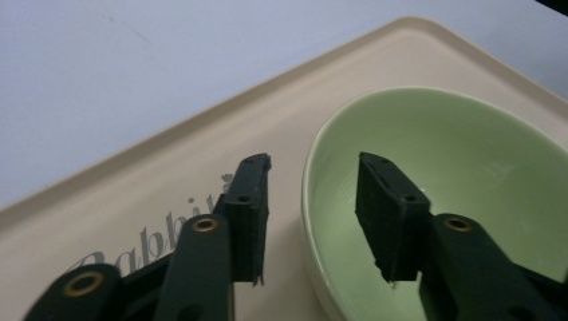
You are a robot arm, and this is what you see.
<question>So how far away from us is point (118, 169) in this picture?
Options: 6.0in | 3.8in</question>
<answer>6.0in</answer>
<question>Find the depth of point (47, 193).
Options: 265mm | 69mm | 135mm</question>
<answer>135mm</answer>
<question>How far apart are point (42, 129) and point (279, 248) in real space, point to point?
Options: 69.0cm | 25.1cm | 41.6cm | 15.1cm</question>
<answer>15.1cm</answer>
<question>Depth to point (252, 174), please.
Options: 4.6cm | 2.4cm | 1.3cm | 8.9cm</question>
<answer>8.9cm</answer>
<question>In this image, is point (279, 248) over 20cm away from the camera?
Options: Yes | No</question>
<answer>No</answer>
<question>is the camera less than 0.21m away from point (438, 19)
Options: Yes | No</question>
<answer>No</answer>
